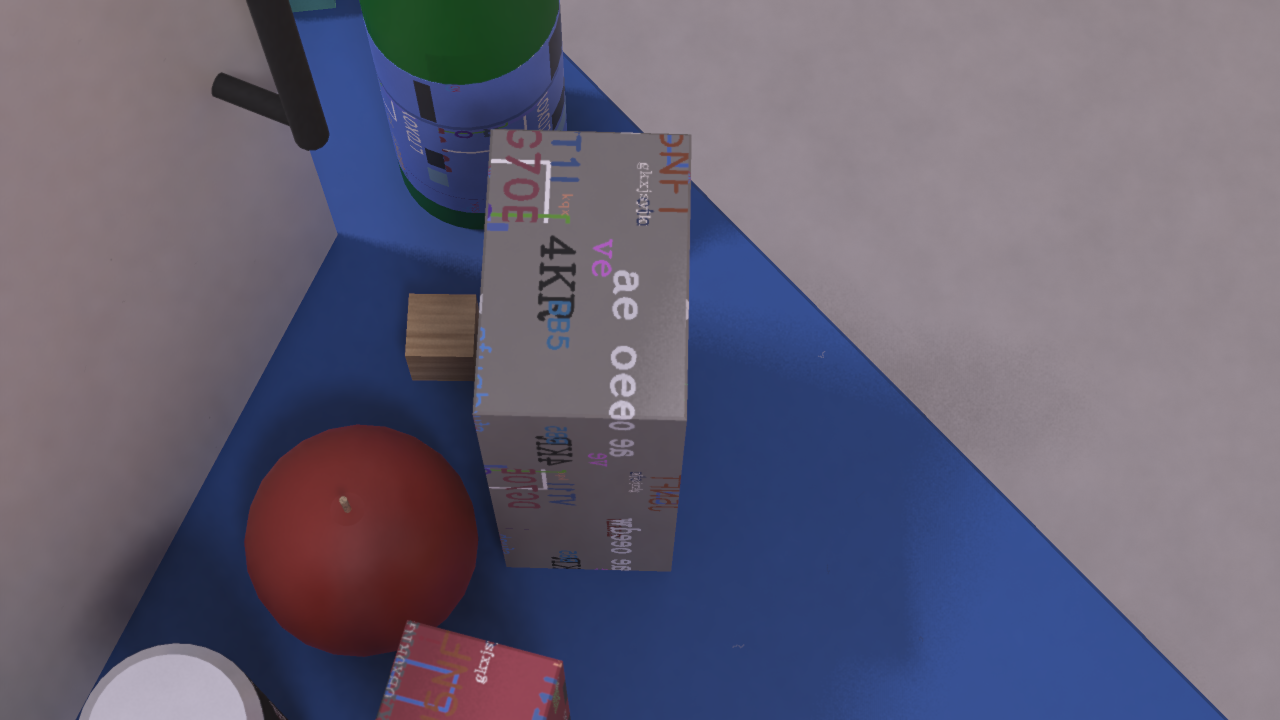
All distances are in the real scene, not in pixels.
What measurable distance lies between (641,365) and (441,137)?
170 millimetres

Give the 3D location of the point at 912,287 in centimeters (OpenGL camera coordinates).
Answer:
(22.3, 5.9, -147.2)

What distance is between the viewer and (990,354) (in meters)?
1.451

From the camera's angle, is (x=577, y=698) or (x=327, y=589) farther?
(x=577, y=698)

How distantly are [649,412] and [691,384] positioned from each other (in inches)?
7.15

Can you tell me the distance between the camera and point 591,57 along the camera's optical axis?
154.8 cm

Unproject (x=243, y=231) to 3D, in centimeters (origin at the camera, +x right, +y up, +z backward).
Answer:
(-13.5, 4.4, -61.0)

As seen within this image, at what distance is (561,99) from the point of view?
0.667 m

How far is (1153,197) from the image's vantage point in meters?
1.504

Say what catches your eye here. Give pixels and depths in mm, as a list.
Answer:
- box (585, 345): 513 mm

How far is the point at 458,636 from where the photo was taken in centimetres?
45.9

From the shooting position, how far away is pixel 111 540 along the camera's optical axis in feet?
1.978

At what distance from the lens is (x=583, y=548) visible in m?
0.632

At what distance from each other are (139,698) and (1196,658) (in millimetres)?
1031

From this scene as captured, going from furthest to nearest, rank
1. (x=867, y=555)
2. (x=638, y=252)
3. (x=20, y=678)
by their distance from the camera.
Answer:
(x=867, y=555), (x=20, y=678), (x=638, y=252)

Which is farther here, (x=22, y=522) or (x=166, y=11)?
(x=22, y=522)

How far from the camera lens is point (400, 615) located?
59.6 cm

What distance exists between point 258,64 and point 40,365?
0.408 feet
